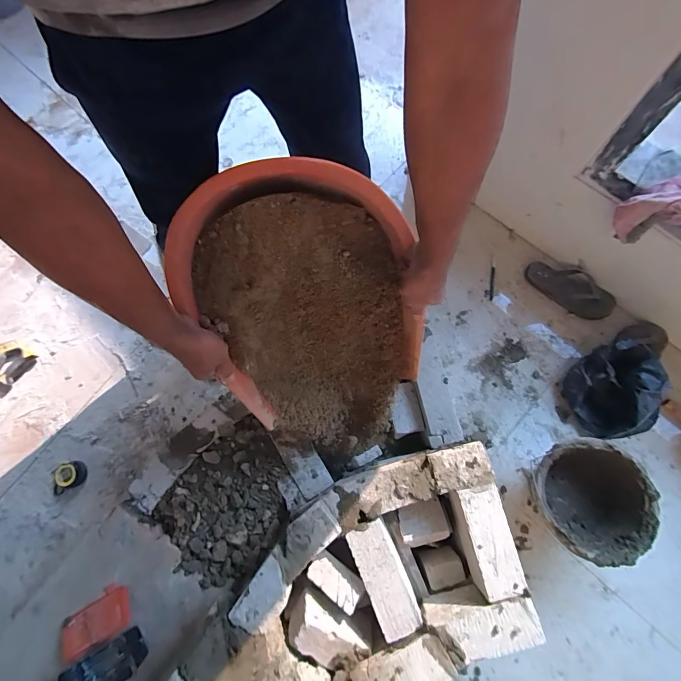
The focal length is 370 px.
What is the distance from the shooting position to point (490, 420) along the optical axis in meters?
1.03

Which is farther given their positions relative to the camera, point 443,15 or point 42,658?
point 42,658

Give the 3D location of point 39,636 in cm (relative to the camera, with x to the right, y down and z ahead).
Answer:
(-62.7, 61.7, 78.1)

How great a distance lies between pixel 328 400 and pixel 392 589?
14.26 inches

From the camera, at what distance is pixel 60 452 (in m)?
1.02

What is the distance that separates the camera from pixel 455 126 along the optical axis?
13.28 inches

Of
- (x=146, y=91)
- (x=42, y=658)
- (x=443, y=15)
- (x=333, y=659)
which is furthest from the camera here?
(x=42, y=658)

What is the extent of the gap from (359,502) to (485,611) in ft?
0.89

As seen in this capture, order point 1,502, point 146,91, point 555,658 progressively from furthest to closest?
point 1,502, point 555,658, point 146,91

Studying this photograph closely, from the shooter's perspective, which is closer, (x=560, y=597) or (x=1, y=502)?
(x=560, y=597)

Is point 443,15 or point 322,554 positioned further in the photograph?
point 322,554

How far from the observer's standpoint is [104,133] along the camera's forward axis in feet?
1.95

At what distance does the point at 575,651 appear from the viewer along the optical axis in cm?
87.5

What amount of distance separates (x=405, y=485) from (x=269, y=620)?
0.33m

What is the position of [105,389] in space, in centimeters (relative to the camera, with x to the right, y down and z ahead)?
(-67.1, 13.9, 106.8)

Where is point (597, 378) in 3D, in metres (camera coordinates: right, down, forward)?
(0.663, 0.097, 0.968)

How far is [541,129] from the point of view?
887 millimetres

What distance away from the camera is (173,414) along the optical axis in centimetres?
105.5

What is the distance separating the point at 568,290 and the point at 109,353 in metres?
1.35

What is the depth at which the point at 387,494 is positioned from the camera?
72.8 cm

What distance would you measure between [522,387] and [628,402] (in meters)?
0.23

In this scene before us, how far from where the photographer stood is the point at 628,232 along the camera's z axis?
0.85 metres

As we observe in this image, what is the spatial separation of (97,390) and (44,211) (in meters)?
0.89
